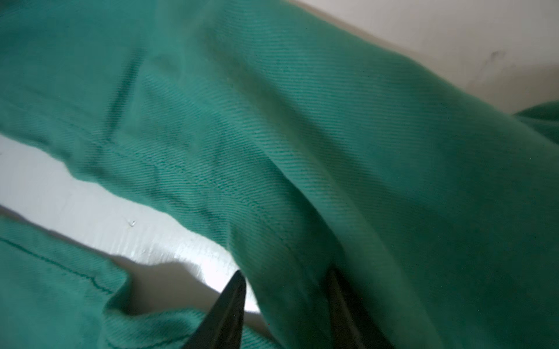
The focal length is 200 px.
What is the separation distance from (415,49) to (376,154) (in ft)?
0.21

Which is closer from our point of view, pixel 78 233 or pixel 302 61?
pixel 302 61

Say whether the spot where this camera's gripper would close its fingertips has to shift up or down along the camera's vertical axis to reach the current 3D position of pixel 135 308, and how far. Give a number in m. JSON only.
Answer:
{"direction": "down", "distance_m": 0.025}

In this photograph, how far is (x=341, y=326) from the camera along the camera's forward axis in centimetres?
7.4

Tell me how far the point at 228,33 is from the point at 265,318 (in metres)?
0.13

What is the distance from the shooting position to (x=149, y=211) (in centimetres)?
11.5

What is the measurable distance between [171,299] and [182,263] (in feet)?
0.07

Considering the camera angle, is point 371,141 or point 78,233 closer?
point 371,141

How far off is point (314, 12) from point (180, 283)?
16.6 cm

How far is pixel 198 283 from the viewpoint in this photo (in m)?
0.11

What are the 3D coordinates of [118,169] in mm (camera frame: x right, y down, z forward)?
(-91, -1, 107)

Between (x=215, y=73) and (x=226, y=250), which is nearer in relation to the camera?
(x=215, y=73)

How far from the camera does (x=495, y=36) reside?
10.8 centimetres

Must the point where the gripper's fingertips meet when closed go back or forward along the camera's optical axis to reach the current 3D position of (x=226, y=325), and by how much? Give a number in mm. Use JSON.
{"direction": "back", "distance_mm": 29}

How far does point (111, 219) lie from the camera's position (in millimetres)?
117

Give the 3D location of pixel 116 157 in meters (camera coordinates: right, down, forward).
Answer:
(-0.092, -0.007, 0.106)

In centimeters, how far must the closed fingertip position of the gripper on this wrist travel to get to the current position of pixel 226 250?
3.8

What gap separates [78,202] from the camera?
118 mm

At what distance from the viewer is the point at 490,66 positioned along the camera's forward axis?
0.11 metres

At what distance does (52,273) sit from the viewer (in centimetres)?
11.6

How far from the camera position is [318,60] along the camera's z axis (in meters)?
0.10

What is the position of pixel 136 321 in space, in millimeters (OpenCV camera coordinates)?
(-76, 73, 100)

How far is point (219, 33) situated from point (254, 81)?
1.15 inches

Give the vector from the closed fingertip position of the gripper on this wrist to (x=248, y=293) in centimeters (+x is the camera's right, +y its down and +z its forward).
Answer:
(-1.9, 1.4, 1.4)

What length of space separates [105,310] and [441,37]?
0.23 meters
